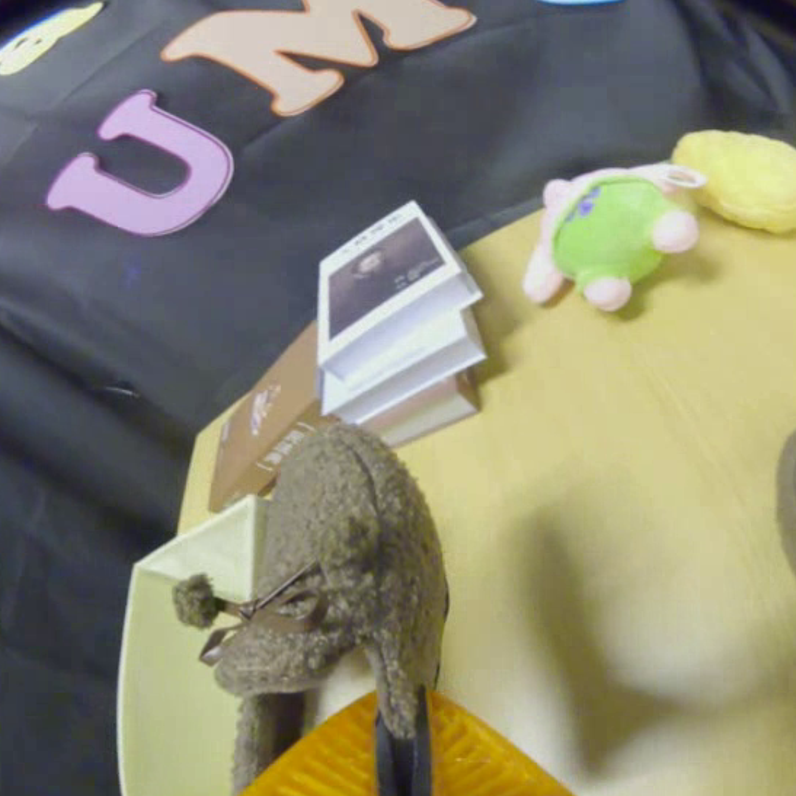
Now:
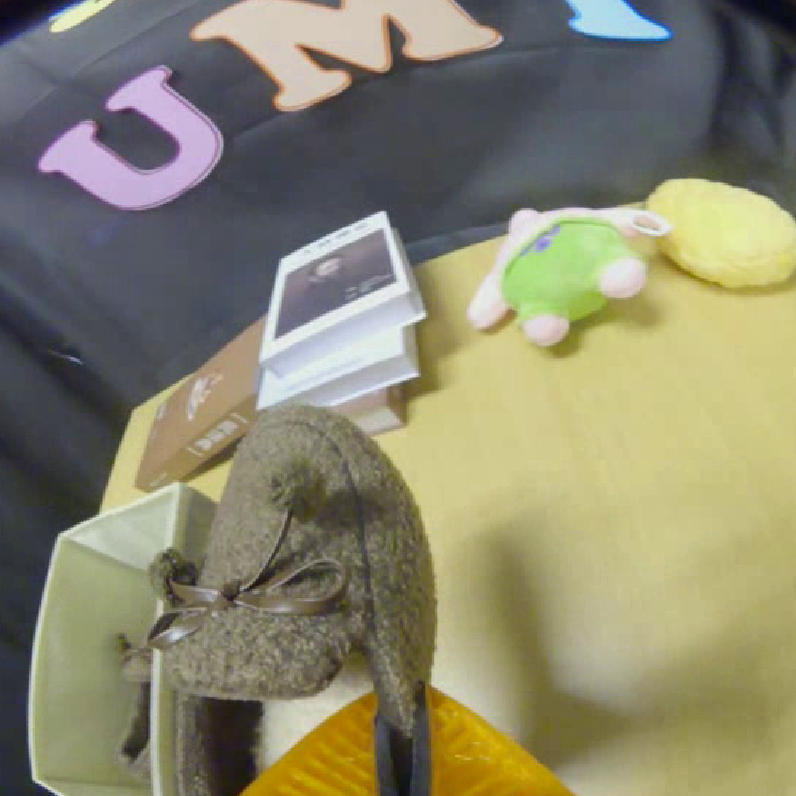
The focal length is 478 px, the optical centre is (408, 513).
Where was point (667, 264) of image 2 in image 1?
[710, 215]
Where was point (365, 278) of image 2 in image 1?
[411, 266]
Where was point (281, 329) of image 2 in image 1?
[334, 330]
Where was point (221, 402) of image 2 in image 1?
[284, 413]
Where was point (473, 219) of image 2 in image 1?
[504, 198]
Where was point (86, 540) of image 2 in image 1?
[162, 567]
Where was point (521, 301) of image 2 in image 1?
[577, 268]
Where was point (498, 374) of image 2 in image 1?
[568, 346]
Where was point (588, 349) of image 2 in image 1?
[655, 309]
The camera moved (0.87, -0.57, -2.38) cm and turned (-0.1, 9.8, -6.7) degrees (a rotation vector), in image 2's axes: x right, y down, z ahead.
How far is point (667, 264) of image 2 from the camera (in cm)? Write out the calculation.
In image 1: (710, 215)
Lens distortion: too large to triangulate
Estimated depth ≈ 41.1 cm
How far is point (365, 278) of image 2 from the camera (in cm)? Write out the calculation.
In image 1: (411, 266)
Lens distortion: too large to triangulate
Estimated depth ≈ 43.6 cm
